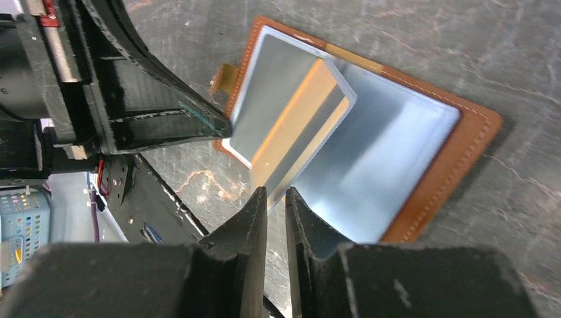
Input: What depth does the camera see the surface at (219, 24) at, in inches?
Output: approximately 9.3 inches
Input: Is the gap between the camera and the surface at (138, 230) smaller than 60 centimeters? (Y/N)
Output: Y
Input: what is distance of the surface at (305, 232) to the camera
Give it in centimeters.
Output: approximately 8.6 centimeters
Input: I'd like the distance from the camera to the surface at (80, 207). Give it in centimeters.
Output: approximately 50.8 centimeters
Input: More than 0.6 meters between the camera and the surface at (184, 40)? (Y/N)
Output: N
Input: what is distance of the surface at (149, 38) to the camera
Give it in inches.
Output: approximately 12.4 inches
